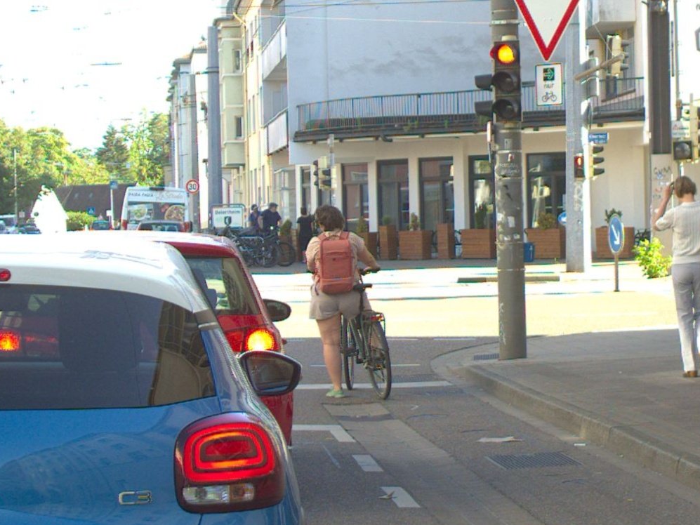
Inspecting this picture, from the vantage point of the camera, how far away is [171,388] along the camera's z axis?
221 inches

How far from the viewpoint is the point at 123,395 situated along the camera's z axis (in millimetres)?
5768

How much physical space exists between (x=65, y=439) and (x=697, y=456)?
9066mm

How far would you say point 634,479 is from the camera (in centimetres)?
1413

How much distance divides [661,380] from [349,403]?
2.69 metres

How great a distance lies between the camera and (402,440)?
57.3 feet

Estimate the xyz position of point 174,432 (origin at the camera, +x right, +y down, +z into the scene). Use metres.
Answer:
(-0.41, 0.40, 5.65)

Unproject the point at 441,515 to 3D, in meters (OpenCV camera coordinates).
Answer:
(0.48, 1.33, 12.74)

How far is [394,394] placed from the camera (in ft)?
69.1

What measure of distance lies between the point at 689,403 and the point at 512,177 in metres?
53.4

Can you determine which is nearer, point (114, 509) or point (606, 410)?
point (114, 509)

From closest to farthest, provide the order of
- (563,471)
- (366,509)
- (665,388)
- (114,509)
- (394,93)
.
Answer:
(114,509) → (366,509) → (563,471) → (665,388) → (394,93)

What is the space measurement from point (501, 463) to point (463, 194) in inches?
2241

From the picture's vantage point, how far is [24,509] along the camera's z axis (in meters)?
5.42

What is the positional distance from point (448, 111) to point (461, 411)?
182ft

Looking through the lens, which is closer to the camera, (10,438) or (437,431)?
(10,438)

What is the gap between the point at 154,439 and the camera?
555 cm

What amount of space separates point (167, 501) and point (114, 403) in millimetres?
256

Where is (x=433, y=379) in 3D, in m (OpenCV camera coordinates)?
(0.81, 1.13, 23.39)

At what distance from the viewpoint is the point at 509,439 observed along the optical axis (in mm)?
17088

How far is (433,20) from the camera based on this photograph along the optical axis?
74694 mm

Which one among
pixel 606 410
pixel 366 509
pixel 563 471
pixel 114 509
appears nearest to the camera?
pixel 114 509
